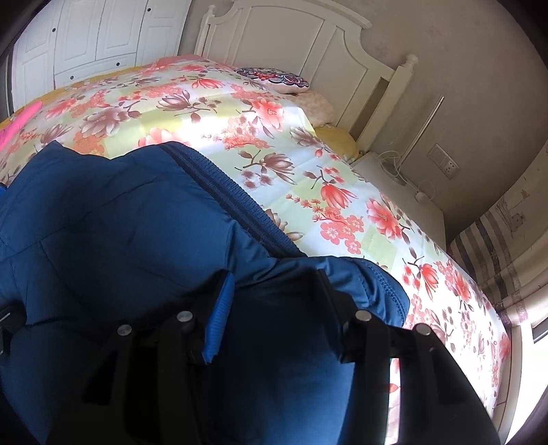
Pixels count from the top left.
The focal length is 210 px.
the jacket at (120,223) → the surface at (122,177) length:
4 centimetres
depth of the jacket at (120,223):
9 centimetres
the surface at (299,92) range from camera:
81 centimetres
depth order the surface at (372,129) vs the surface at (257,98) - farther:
the surface at (372,129)
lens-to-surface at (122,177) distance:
11 centimetres
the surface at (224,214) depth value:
13 centimetres
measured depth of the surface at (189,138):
26 centimetres
